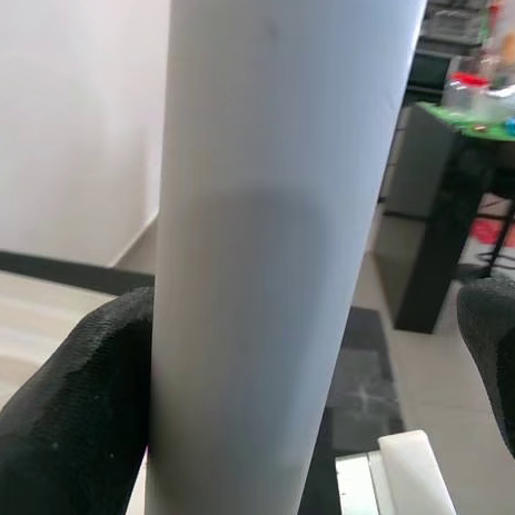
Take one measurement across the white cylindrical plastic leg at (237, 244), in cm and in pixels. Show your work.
Actual span ≈ 3.0 cm
Endpoints: (158, 240), (363, 252)
Span in pixels = √((363 - 158)² + (252 - 240)²) = 205 px
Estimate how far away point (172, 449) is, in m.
0.073
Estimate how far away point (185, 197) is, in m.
0.060
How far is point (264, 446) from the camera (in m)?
0.071
